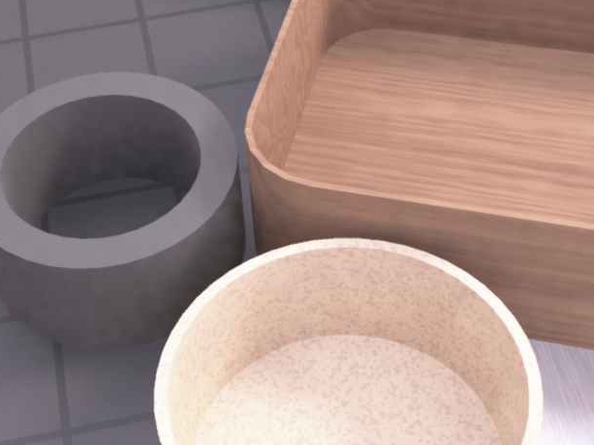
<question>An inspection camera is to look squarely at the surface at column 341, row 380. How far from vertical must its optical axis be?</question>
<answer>0 degrees</answer>
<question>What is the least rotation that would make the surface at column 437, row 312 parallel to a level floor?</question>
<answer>86 degrees</answer>
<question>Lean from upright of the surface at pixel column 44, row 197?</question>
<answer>0 degrees</answer>
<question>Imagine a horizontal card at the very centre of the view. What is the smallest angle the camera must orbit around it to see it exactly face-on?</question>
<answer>42 degrees</answer>
